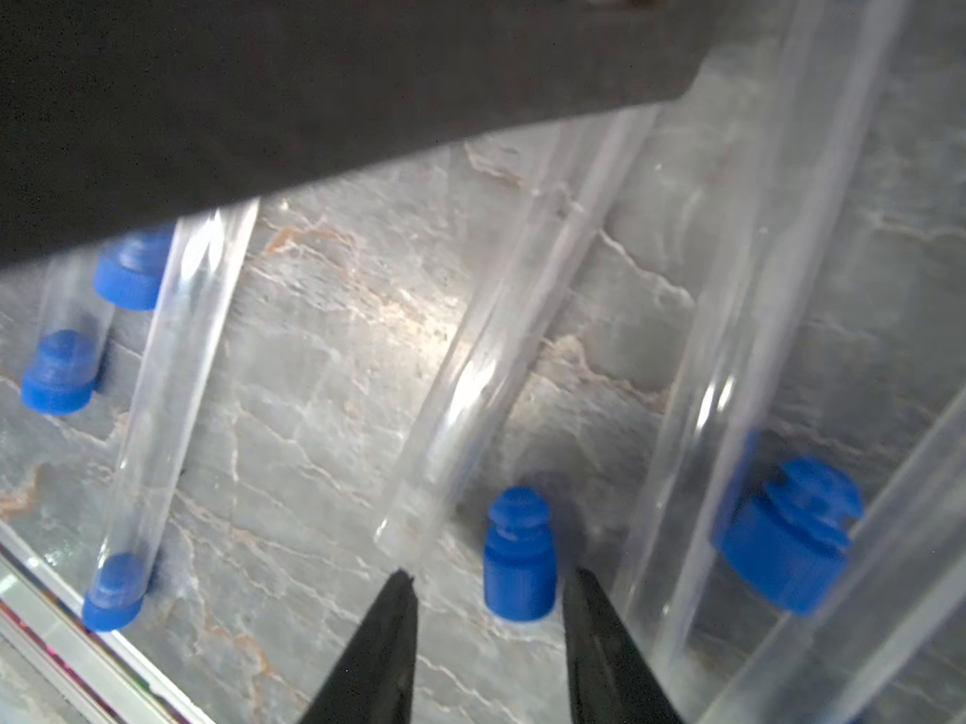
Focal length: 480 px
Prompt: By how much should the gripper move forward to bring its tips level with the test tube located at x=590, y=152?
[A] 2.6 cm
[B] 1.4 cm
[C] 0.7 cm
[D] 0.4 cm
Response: A

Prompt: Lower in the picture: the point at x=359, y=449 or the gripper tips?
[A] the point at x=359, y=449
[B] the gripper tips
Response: B

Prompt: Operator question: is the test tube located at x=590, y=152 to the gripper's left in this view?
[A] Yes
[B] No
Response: B

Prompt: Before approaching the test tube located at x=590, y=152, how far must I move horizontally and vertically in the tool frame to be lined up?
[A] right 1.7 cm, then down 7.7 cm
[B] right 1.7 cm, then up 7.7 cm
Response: B

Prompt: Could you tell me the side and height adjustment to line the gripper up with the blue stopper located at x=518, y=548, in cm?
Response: Right 0.6 cm, then up 1.2 cm.

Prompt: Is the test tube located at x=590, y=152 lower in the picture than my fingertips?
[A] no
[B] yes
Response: A

